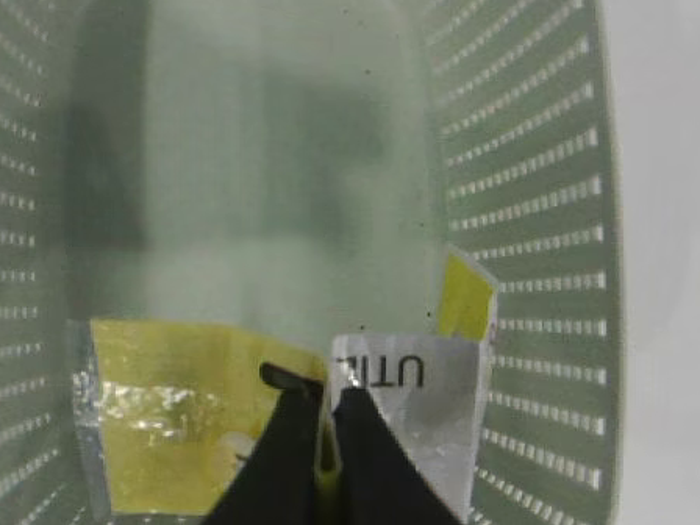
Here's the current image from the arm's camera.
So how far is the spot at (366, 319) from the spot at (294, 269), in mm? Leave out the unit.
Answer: 29
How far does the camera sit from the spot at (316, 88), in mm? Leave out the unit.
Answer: 262
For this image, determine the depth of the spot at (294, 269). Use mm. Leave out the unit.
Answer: 253
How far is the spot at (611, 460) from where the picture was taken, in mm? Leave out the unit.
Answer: 175
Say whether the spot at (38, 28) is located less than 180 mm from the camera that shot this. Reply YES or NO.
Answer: NO
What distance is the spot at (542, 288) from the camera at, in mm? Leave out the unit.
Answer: 210
